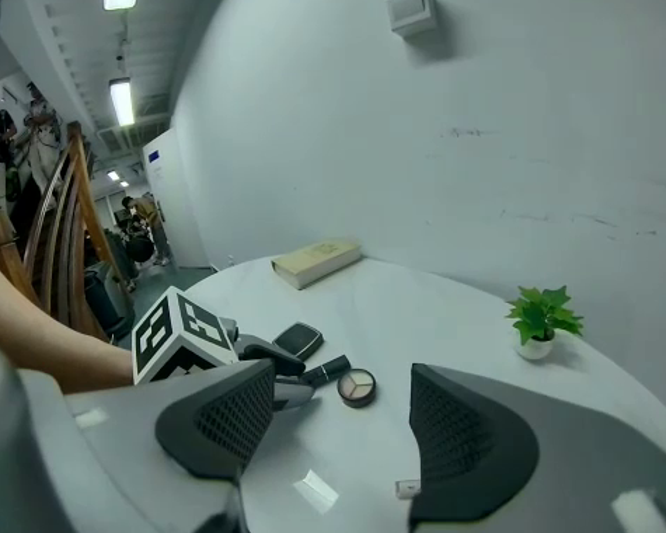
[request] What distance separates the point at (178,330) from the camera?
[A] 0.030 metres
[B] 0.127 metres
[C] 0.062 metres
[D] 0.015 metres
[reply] [B]
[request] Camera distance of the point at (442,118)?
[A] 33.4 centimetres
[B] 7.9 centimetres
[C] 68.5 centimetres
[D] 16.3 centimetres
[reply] [A]
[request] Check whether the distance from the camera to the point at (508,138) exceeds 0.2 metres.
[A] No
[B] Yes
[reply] [B]
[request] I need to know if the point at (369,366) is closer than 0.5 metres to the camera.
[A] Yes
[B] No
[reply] [A]
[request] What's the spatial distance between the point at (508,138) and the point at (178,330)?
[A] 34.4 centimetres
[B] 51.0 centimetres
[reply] [B]
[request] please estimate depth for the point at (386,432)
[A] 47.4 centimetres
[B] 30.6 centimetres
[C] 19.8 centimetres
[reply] [C]
